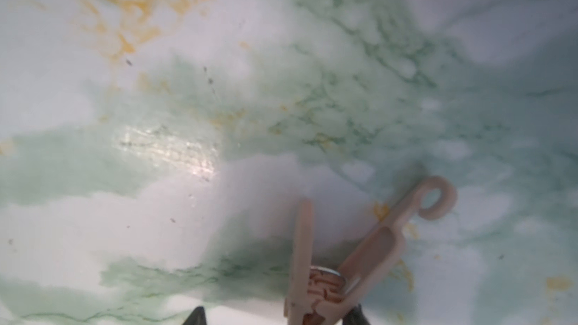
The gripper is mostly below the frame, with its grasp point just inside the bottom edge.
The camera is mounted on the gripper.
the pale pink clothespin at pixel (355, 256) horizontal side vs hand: right
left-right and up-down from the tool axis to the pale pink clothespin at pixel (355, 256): right: 3.3 cm, up: 2.5 cm
